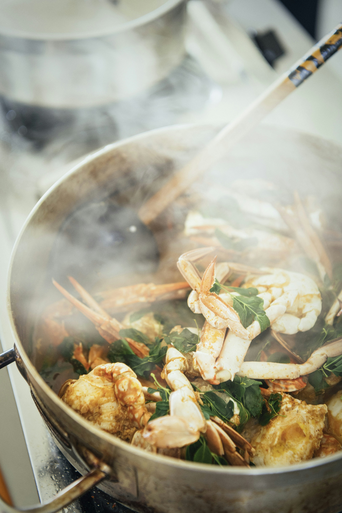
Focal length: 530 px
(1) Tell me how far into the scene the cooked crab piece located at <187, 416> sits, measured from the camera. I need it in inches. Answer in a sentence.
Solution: The range from the camera to the cooked crab piece located at <187, 416> is 16.1 inches.
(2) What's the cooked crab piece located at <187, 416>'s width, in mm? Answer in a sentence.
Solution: The estimated width of the cooked crab piece located at <187, 416> is 48 millimeters.
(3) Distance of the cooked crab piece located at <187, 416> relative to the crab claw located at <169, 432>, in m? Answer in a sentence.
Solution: The real-world distance between the crab claw located at <169, 432> and the cooked crab piece located at <187, 416> is approximately 0.021 meters.
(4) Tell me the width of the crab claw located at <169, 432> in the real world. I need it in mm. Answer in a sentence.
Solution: The breadth of the crab claw located at <169, 432> is about 24 millimeters.
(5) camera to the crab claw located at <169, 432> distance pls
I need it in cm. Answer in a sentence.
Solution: From the lens, the crab claw located at <169, 432> is about 39.5 centimeters away.
